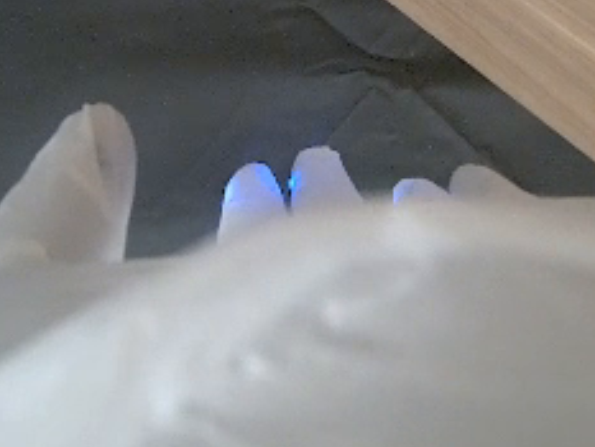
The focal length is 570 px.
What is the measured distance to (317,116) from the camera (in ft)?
1.910

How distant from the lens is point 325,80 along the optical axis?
583 mm

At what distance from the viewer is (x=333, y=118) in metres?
0.577

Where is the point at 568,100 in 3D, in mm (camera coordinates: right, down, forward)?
(216, -91, 445)

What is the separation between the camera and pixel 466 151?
542mm

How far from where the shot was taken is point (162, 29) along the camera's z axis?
2.099 ft

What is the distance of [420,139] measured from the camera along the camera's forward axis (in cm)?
55.3

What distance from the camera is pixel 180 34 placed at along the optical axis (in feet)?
2.077

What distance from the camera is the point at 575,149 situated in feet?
1.692

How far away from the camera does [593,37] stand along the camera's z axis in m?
0.348
